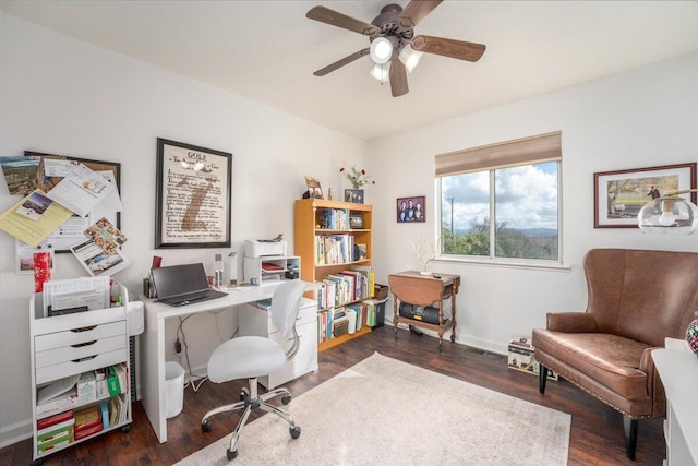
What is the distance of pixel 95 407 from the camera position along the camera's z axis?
1.80m

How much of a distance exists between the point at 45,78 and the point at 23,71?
0.30 ft

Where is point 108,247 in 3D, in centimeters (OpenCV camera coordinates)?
(-164, 10, 204)

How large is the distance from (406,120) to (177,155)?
233 cm

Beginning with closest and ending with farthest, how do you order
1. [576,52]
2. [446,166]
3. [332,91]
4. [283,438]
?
[283,438]
[576,52]
[332,91]
[446,166]

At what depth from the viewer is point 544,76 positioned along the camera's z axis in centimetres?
243

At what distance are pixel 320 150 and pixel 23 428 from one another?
317 centimetres

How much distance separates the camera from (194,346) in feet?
8.11

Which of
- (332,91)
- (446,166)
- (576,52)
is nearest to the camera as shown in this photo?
(576,52)

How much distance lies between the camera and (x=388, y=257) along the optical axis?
3.89m

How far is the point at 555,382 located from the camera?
2.41 meters

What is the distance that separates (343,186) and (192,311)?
2.44 meters

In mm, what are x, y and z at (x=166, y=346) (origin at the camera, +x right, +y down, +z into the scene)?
(-1410, 875, 2314)

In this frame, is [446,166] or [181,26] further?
[446,166]

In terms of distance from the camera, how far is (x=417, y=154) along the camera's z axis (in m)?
3.62

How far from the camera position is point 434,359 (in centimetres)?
283

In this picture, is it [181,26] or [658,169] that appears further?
[658,169]

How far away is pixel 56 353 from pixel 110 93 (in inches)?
65.6

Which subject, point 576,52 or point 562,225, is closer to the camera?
point 576,52

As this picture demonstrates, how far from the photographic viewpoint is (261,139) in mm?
2934

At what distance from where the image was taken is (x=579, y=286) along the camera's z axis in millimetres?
2592

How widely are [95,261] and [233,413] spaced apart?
4.48 ft

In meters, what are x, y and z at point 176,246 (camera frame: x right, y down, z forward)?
(-1.36, 0.10, 2.35)
